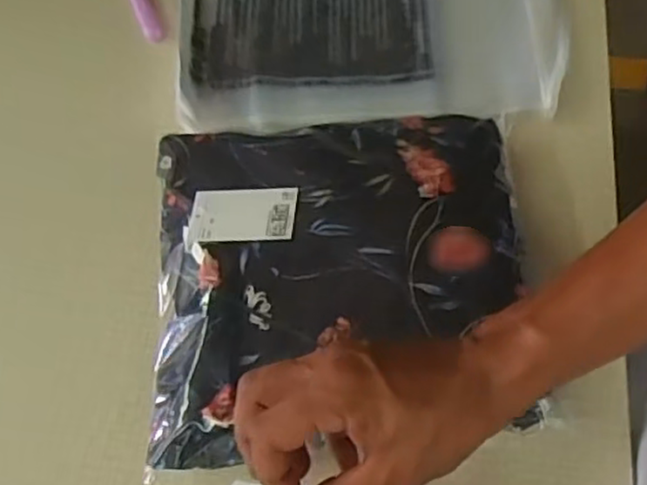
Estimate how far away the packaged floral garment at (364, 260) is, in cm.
48.8
